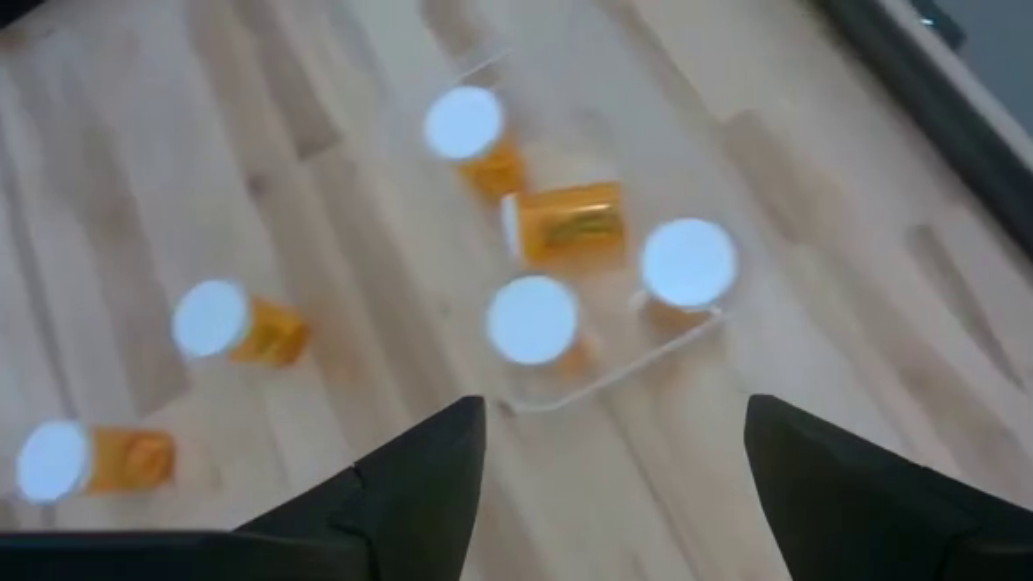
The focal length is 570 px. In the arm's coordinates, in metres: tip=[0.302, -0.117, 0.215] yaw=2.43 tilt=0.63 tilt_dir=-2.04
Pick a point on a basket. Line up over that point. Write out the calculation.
Basket: at (605, 358)
Where the gripper would land: (652, 449)
Offset right in the image ≈ -0.026 m
Offset up in the image ≈ 0.053 m
Image right, in the arm's axes = (cos(yaw), sin(yaw)) = (cos(2.43), sin(2.43)) = (-0.757, 0.653)
Image up, in the arm's axes = (-sin(yaw), cos(yaw)) = (-0.653, -0.757)
Move = offset right · image right + offset up · image up = -0.026 · (-0.757, 0.653) + 0.053 · (-0.653, -0.757) = (-0.015, -0.057) m
Target = tip + move = (0.302, -0.117) + (-0.015, -0.057) = (0.287, -0.174) m
Length of the move = √((-0.015)² + (-0.057)²) = 0.059 m
Lined up to begin with (within 0.02 m)? 0.059 ≥ 0.02, so no
